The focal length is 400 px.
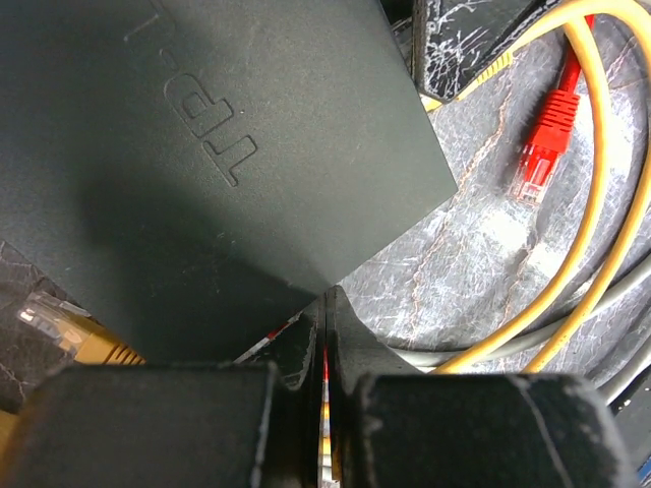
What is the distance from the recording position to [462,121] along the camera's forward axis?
0.15 m

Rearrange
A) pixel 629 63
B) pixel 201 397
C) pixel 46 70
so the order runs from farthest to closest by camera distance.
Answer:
pixel 629 63, pixel 46 70, pixel 201 397

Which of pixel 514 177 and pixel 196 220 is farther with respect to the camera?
pixel 514 177

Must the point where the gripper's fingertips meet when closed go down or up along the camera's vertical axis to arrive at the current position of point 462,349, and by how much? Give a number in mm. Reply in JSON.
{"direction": "down", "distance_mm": 29}

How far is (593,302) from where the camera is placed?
18.8 cm

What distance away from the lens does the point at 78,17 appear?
0.250 ft

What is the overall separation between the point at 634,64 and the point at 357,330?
0.16 metres

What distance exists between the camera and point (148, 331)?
0.334ft

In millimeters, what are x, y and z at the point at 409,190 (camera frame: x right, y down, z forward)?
(22, -16, 114)

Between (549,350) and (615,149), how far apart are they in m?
0.09

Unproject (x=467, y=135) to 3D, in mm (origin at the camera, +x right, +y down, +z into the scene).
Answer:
(51, -41, 149)

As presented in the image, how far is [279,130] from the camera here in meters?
0.10

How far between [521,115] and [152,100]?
5.21 inches

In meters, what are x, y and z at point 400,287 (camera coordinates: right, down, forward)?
(0.028, 0.017, 0.163)

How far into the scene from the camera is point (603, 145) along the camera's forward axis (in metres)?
0.15

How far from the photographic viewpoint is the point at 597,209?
16.4 centimetres

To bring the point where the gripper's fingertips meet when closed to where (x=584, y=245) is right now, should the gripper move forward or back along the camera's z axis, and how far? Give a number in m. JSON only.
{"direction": "forward", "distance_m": 0.019}

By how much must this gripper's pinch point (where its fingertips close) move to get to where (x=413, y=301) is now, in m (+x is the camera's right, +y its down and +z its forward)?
(0.036, 0.005, 0.018)

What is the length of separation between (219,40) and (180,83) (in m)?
0.01

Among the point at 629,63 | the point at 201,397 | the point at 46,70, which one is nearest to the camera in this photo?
the point at 201,397

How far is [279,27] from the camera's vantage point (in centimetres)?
9.0

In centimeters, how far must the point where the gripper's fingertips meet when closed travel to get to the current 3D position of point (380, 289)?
2.5

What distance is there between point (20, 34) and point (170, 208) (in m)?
0.04

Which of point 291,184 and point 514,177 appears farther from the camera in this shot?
point 514,177

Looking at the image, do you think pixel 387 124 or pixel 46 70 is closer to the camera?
pixel 46 70

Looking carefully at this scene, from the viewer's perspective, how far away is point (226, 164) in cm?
9.5

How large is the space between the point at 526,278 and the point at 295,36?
0.15 m
